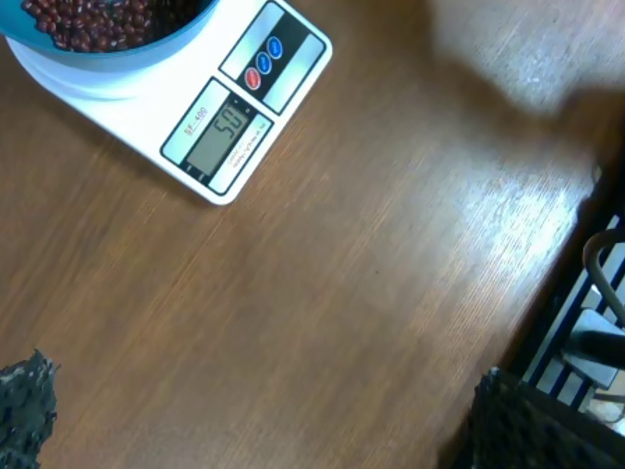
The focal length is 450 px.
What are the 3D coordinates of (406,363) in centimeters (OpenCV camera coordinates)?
(7.3, 10.1, 36.4)

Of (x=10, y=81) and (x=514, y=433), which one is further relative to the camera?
(x=10, y=81)

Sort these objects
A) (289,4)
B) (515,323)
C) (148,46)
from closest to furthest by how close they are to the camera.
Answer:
(148,46) → (289,4) → (515,323)

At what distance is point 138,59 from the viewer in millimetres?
244

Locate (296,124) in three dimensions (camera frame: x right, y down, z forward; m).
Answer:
(-0.013, -0.085, 0.351)

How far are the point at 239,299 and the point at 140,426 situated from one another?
0.115 metres

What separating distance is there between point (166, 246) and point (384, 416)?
212 mm

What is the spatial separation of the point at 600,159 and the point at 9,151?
477 millimetres

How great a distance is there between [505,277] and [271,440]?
0.228m

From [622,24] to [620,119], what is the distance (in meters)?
0.085

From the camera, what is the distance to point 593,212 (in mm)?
408

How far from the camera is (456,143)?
0.381m

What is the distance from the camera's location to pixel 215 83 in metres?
0.316

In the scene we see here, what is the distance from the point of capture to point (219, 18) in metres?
0.316

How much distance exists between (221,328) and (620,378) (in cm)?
31.6

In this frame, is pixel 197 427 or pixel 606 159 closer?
pixel 197 427

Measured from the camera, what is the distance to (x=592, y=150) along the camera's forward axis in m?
0.410

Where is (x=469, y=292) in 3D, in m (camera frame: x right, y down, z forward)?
(0.126, 0.047, 0.379)

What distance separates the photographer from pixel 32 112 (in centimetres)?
30.8

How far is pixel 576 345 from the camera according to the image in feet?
1.214

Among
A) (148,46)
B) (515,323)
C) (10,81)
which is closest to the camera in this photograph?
(148,46)

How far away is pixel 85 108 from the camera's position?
294 mm

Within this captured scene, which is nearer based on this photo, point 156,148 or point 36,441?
point 36,441
